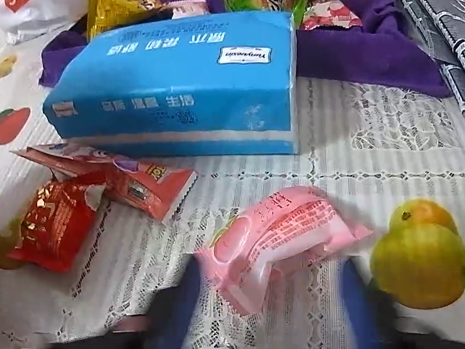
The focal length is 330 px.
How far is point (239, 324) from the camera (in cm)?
13.1
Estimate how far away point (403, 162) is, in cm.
18.3
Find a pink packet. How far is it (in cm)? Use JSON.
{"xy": [292, 229], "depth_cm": 13.2}
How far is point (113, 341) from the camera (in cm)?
6.9
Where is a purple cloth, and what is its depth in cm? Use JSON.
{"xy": [60, 49], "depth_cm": 26.6}
